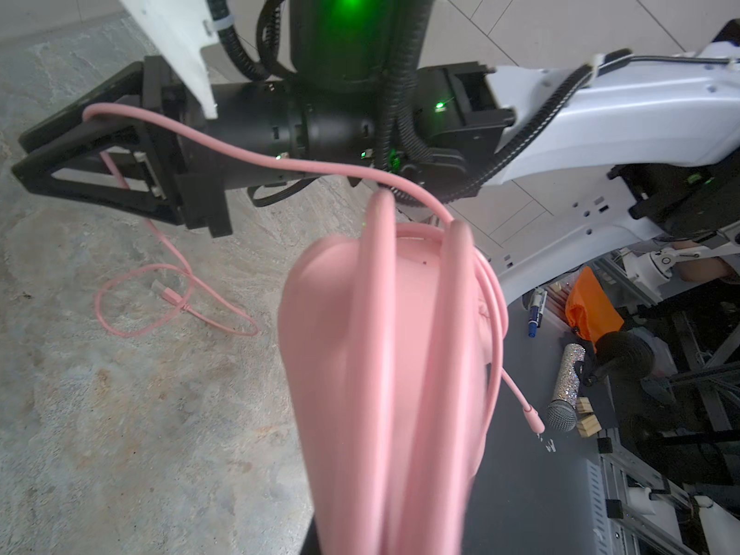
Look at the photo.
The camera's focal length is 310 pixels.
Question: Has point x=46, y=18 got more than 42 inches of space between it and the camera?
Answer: nope

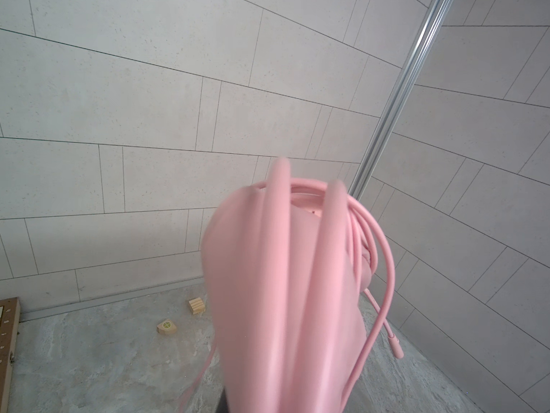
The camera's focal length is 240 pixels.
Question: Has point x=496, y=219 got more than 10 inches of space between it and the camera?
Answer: yep

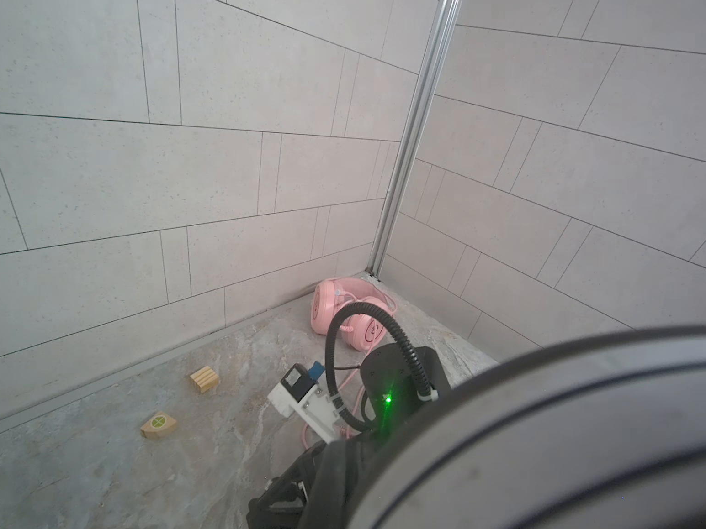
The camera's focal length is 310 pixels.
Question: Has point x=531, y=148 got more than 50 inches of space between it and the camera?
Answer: nope

